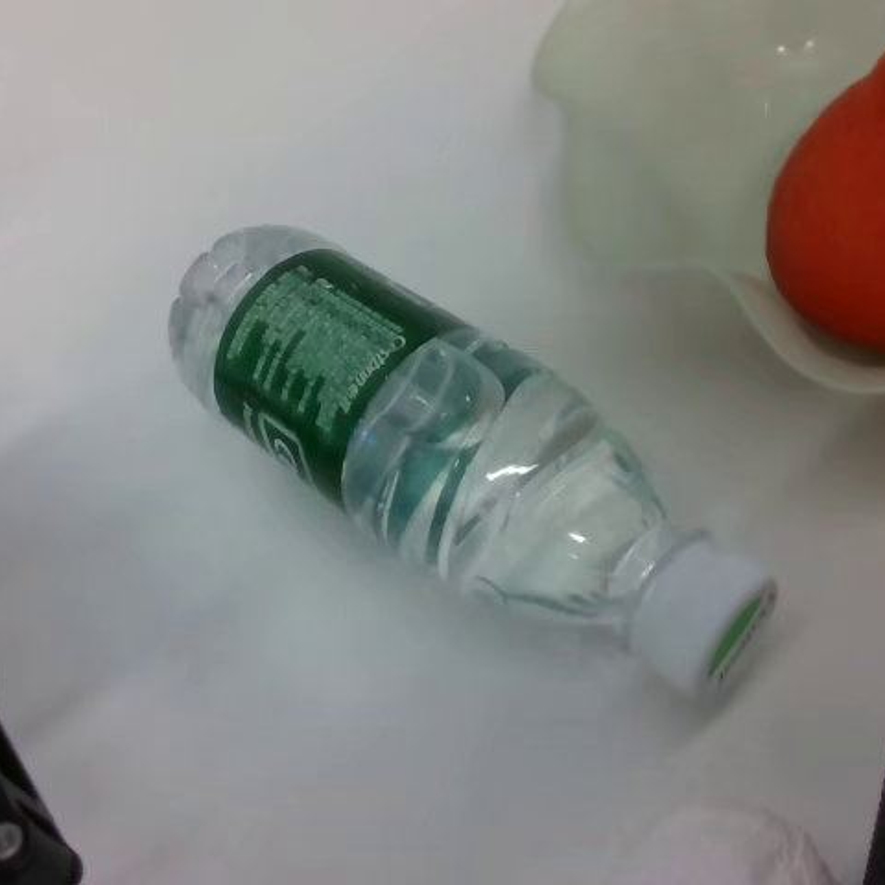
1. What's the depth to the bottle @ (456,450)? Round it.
26 cm, roughly.
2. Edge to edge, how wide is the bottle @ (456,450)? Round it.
6 cm or so.
